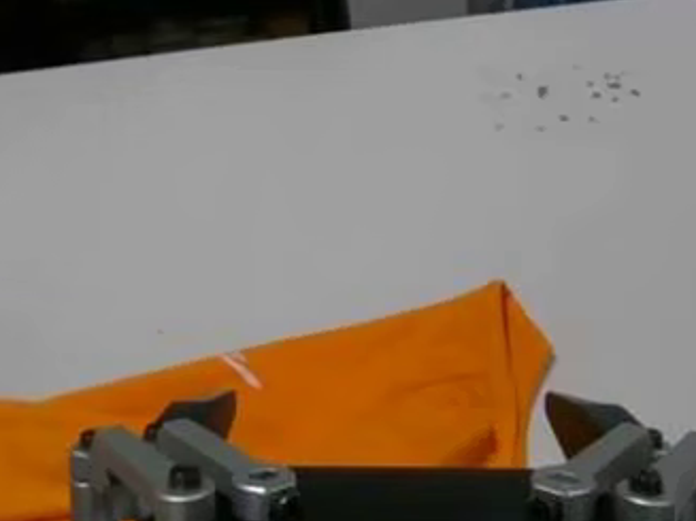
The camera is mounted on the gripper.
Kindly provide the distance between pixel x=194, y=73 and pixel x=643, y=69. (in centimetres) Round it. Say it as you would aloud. Forty-one centimetres
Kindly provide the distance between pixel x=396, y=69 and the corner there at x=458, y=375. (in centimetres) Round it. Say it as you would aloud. Thirty-four centimetres
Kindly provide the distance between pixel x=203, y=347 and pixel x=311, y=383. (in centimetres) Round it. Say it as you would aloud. Eight centimetres
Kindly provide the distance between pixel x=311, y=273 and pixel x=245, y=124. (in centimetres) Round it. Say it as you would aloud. Twenty centimetres
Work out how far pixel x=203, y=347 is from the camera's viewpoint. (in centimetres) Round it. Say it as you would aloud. Forty-one centimetres
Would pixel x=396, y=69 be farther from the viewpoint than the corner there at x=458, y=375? Yes
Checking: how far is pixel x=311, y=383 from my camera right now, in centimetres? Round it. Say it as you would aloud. Thirty-eight centimetres
